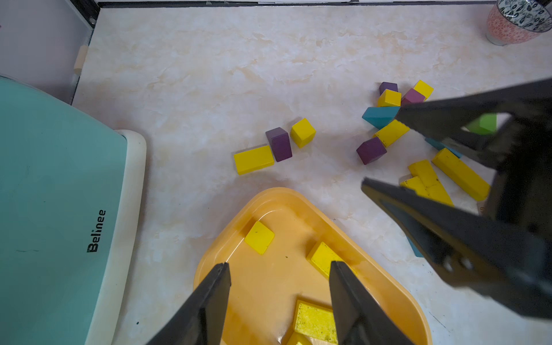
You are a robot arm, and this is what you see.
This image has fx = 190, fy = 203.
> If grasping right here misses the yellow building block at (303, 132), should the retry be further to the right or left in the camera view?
right
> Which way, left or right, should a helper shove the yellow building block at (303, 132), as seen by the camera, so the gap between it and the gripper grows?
right
